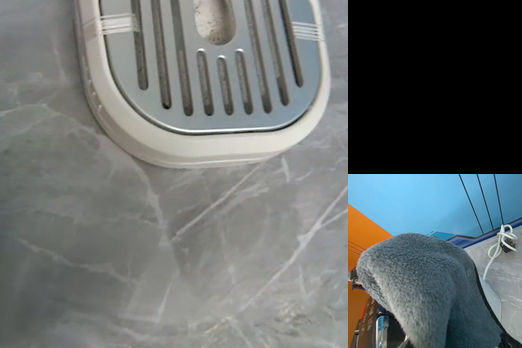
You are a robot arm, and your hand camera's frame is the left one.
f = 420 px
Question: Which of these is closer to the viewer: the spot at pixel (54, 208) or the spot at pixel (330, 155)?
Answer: Of the spot at pixel (54, 208) and the spot at pixel (330, 155), the one in front from the camera's view is the spot at pixel (54, 208).

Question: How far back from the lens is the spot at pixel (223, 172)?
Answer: From where the picture was taken, the spot at pixel (223, 172) is about 0.20 m away.

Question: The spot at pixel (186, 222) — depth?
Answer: The image puts the spot at pixel (186, 222) at a depth of 0.19 m.

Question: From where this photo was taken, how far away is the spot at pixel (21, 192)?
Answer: From the lens, the spot at pixel (21, 192) is about 0.17 m away.

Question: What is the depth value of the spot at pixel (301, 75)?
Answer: From the viewpoint of this photo, the spot at pixel (301, 75) is 0.19 m away.

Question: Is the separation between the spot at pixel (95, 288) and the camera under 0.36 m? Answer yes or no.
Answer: Yes.

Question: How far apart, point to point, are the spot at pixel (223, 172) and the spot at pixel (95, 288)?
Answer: The direct distance between the spot at pixel (223, 172) and the spot at pixel (95, 288) works out to 0.07 m.

